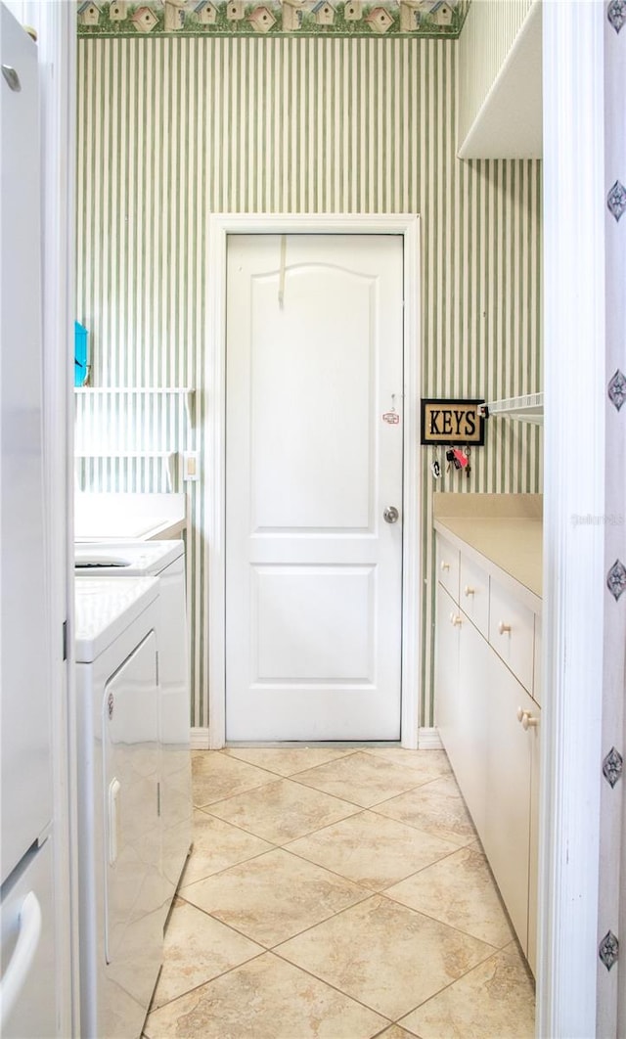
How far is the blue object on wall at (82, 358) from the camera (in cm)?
333.0
